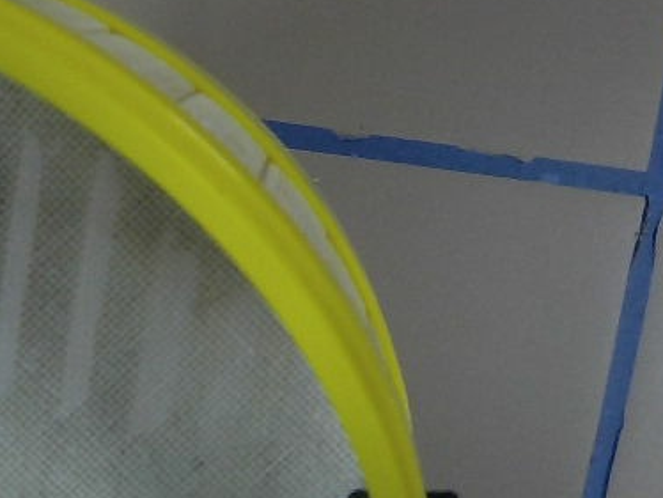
Q: In terms of distance from the camera, by what margin does the spot at 550,389 exceed the spot at 75,80 (mm)?
A: 236
Q: In terms of depth, which comes first from the camera: the spot at 153,429 or the spot at 344,114?
A: spot at 153,429
Q: How far off is the spot at 546,417 from whoever took this picture (mm)?
A: 341
Q: Tell me how far into the scene the spot at 504,38 sits, measured from the camera. (in mm)
A: 310
Q: Give me the range from the camera to the spot at 472,406. (in mm)
A: 340
